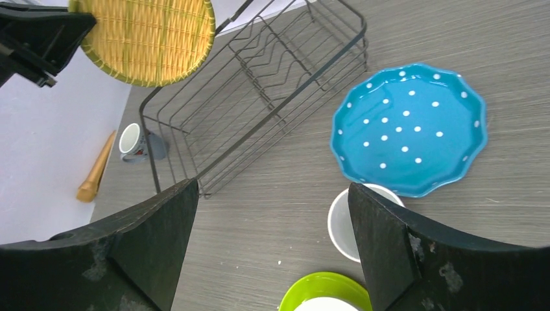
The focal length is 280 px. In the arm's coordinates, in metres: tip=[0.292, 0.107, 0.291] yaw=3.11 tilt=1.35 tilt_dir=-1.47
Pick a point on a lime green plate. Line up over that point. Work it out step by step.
Lime green plate: at (322, 284)
Where the gripper would land: (381, 246)
Offset right in the image: about -0.082 m
Offset up in the image: about -0.046 m
Image right, in the arm's axes = (cos(yaw), sin(yaw)) = (cos(3.11), sin(3.11)) = (-1.000, 0.032)
Image up, in the arm's axes = (-sin(yaw), cos(yaw)) = (-0.032, -1.000)
Move = offset right * image right + offset up * image up = -0.082 * (-1.000, 0.032) + (-0.046) * (-0.032, -1.000) = (0.083, 0.043) m
Target = tip + move = (0.292, 0.107) + (0.083, 0.043) = (0.375, 0.150) m
Distance to move = sqrt(0.083^2 + 0.043^2) = 0.093 m
Lined up before the move (within 0.02 m)? 0.093 >= 0.02, so no
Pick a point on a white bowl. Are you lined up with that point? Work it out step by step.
White bowl: at (338, 221)
Where the gripper would land: (381, 246)
Offset right in the image: about -0.026 m
Offset up in the image: about 0.019 m
Image right, in the arm's axes = (cos(yaw), sin(yaw)) = (cos(3.11), sin(3.11)) = (-1.000, 0.032)
Image up, in the arm's axes = (-sin(yaw), cos(yaw)) = (-0.032, -1.000)
Move = offset right * image right + offset up * image up = -0.026 * (-1.000, 0.032) + 0.019 * (-0.032, -1.000) = (0.025, -0.020) m
Target = tip + move = (0.292, 0.107) + (0.025, -0.020) = (0.317, 0.087) m
Distance to move = sqrt(0.025^2 + (-0.020)^2) = 0.032 m
Lined up (within 0.02 m)? 0.032 >= 0.02, so no
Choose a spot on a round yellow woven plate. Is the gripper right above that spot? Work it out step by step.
Round yellow woven plate: at (150, 39)
Where the gripper would land: (381, 246)
Offset right in the image: about -0.226 m
Offset up in the image: about 0.268 m
Image right, in the arm's axes = (cos(yaw), sin(yaw)) = (cos(3.11), sin(3.11)) = (-1.000, 0.032)
Image up, in the arm's axes = (-sin(yaw), cos(yaw)) = (-0.032, -1.000)
Move = offset right * image right + offset up * image up = -0.226 * (-1.000, 0.032) + 0.268 * (-0.032, -1.000) = (0.217, -0.275) m
Target = tip + move = (0.292, 0.107) + (0.217, -0.275) = (0.509, -0.168) m
Distance to move = sqrt(0.217^2 + (-0.275)^2) = 0.350 m
Lined up (within 0.02 m)? 0.350 >= 0.02, so no
